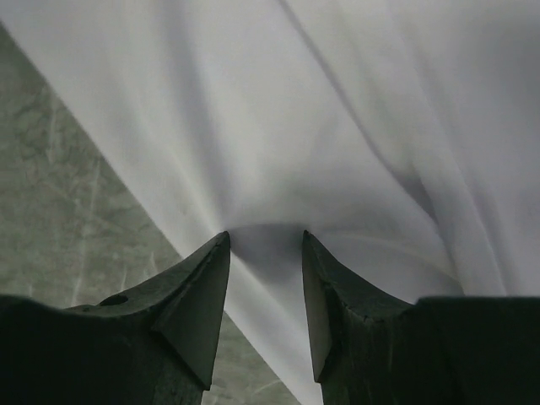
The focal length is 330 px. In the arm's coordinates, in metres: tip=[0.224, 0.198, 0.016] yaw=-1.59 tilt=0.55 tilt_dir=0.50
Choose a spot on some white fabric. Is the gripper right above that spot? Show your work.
White fabric: at (355, 121)
Where the gripper would land: (271, 232)
Offset right in the image: about 0.034 m
Offset up in the image: about 0.054 m
Image right, in the arm's axes = (cos(yaw), sin(yaw)) = (cos(-1.59), sin(-1.59)) = (-0.019, -1.000)
Image up, in the arm's axes = (-sin(yaw), cos(yaw)) = (1.000, -0.019)
Move = offset right * image right + offset up * image up = 0.034 * (-0.019, -1.000) + 0.054 * (1.000, -0.019) = (0.053, -0.035) m
Target = tip + move = (0.224, 0.198) + (0.053, -0.035) = (0.277, 0.163) m
Distance to move = sqrt(0.053^2 + (-0.035)^2) = 0.064 m
Lined up (within 0.02 m)? 0.064 >= 0.02, so no
